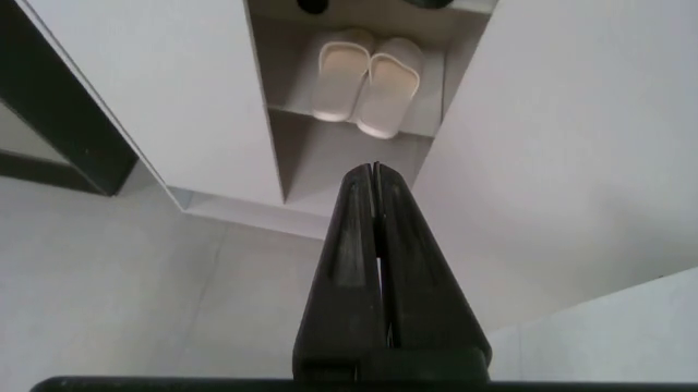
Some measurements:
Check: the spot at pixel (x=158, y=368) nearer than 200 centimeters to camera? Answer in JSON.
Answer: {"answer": true}
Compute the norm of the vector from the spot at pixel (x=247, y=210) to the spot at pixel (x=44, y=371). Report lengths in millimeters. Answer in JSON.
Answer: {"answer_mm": 516}
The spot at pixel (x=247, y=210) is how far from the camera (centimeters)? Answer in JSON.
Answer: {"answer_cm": 93.4}
